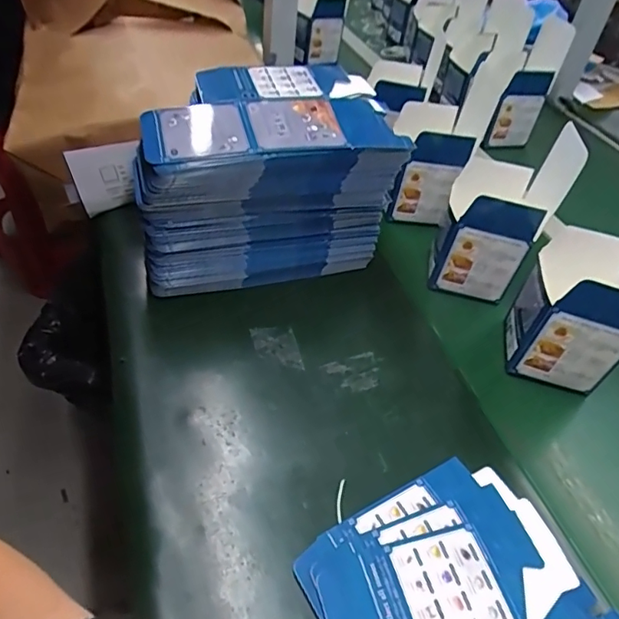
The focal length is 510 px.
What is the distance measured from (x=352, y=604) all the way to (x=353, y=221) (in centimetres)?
34.8

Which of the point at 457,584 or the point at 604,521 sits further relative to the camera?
the point at 604,521

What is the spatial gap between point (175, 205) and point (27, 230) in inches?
48.10

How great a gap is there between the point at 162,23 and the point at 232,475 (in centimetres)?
67.7

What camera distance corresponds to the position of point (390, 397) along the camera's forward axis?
0.464 metres

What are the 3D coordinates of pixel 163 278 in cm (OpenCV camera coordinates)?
(-14.3, -3.0, 49.8)

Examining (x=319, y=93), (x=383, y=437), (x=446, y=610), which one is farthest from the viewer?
(x=319, y=93)

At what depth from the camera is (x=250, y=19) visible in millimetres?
1258

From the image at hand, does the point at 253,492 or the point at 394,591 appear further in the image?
the point at 253,492

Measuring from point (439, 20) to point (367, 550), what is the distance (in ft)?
2.913

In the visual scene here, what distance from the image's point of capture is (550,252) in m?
0.487

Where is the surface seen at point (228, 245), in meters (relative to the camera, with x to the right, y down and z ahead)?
(-0.080, -0.063, 0.505)

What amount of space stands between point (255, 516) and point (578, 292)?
1.043ft

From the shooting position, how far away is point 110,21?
0.749m

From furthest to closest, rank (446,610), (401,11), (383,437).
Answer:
1. (401,11)
2. (383,437)
3. (446,610)

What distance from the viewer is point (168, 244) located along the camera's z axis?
481mm

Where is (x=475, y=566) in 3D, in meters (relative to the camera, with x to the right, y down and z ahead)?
(0.117, 0.181, 0.357)

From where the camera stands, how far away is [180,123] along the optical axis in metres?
0.464

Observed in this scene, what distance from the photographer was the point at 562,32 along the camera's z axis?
749mm

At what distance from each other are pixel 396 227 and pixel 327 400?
0.951 feet

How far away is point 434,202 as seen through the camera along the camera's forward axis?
632 millimetres

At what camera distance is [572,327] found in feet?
1.470

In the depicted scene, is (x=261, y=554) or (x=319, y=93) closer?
(x=261, y=554)
